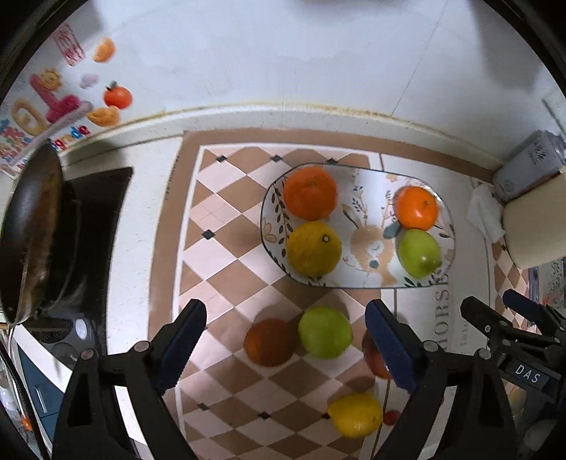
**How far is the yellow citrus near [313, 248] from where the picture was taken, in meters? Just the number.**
0.208

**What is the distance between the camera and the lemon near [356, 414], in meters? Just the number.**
0.172

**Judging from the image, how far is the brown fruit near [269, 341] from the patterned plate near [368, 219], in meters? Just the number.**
0.196

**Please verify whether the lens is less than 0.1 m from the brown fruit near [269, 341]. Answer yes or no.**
No

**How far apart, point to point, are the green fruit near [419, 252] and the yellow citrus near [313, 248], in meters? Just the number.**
0.130

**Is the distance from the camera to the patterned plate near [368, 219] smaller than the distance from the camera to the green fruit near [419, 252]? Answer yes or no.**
No

